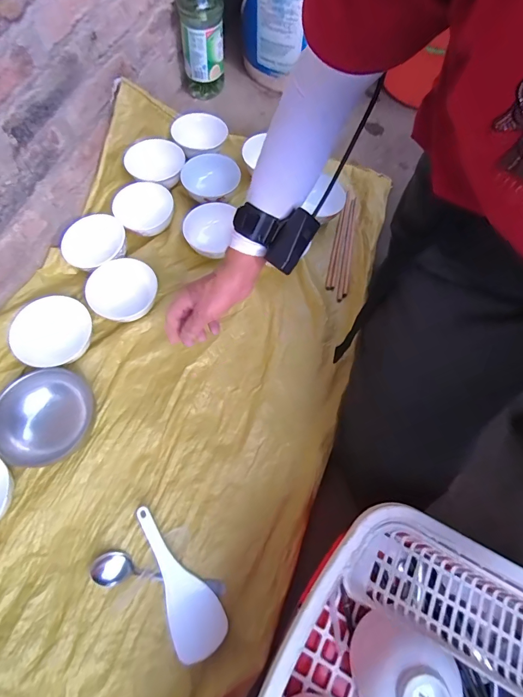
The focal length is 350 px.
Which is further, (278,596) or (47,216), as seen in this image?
(47,216)

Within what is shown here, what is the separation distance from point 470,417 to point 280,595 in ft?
1.06

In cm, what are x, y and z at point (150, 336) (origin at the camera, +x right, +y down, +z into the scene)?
(-18.8, -2.2, 59.6)

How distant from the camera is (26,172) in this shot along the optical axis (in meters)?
0.52

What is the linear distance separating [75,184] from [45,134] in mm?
96

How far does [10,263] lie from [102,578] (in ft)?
1.57

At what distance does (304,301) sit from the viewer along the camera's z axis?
0.65 meters

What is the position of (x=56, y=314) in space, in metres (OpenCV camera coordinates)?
(-0.323, -0.054, 0.554)

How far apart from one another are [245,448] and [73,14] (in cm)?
69.1

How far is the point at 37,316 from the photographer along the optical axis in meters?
0.55

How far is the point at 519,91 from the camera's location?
158 millimetres

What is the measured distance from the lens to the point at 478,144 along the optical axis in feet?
0.68

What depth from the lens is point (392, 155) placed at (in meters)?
0.80

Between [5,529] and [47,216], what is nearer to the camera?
[5,529]

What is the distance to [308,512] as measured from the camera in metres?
0.50

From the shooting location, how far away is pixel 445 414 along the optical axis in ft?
1.42

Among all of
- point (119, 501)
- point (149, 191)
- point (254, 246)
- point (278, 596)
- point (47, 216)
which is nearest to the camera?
point (254, 246)

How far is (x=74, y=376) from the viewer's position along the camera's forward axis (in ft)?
1.74

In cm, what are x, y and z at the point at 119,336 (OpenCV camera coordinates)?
(-23.7, -2.1, 58.9)

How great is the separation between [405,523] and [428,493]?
0.09 m

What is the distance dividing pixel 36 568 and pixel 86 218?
0.53m

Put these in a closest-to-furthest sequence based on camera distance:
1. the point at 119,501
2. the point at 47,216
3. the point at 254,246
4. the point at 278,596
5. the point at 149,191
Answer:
1. the point at 254,246
2. the point at 278,596
3. the point at 119,501
4. the point at 47,216
5. the point at 149,191
